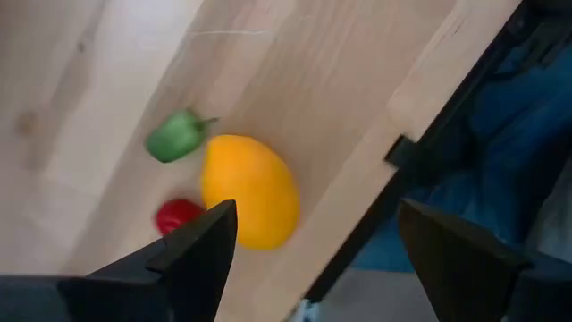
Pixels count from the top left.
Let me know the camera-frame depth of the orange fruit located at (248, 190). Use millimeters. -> 153
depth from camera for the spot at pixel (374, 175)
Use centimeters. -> 22.4
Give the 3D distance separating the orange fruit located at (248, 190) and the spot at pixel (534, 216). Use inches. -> 19.5
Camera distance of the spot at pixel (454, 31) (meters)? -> 0.200
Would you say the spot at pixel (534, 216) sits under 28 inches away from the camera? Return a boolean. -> True
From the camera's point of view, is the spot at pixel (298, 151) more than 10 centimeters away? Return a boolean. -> True
